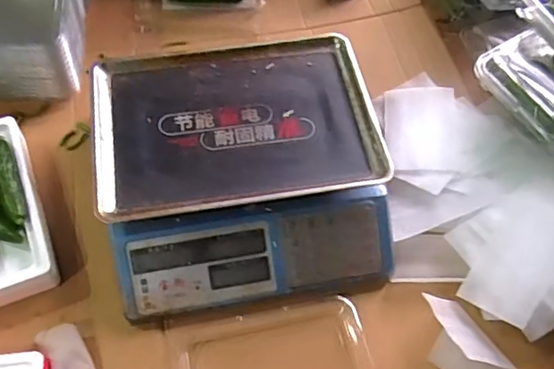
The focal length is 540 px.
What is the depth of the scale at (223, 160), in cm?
66.6
